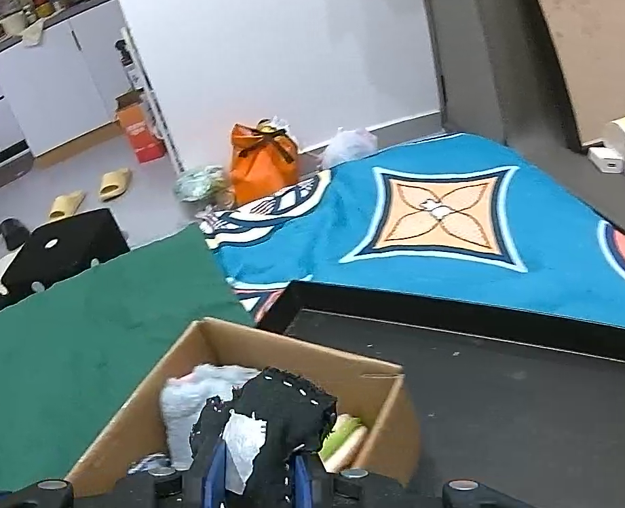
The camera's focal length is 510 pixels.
closest between the surface at (446, 227) and the surface at (189, 120) - The surface at (446, 227)
measured depth of the surface at (70, 104) - 2.30 m
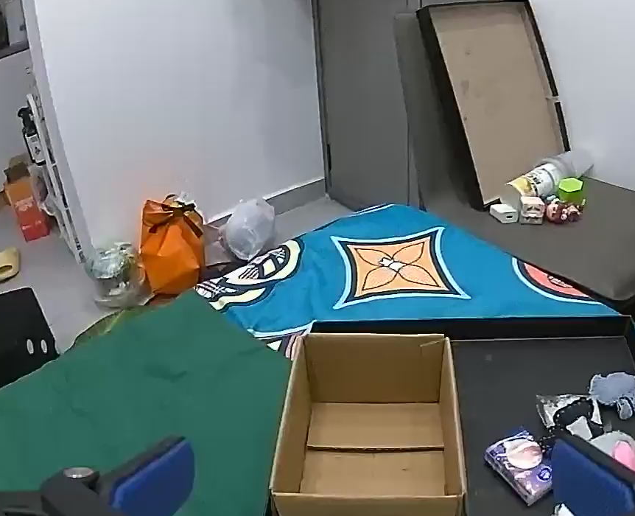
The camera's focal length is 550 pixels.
closest between the surface at (377, 186) and the surface at (332, 386) - The surface at (332, 386)
measured depth of the surface at (605, 185) - 1.04 m
